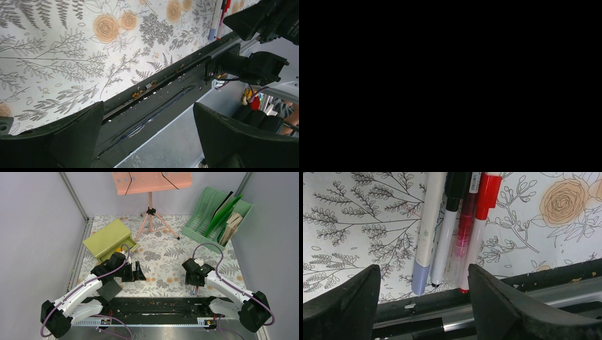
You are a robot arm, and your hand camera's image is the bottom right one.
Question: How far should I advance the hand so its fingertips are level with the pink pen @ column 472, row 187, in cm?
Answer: 5.5 cm

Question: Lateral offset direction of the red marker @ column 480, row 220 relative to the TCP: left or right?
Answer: right

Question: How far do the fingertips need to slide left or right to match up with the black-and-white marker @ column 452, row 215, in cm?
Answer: 2.1 cm right

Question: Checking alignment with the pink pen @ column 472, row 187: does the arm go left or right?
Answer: right

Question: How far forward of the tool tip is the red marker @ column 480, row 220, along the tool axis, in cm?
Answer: 4.6 cm

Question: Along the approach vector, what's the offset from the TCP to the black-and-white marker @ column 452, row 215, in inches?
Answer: 1.8 in

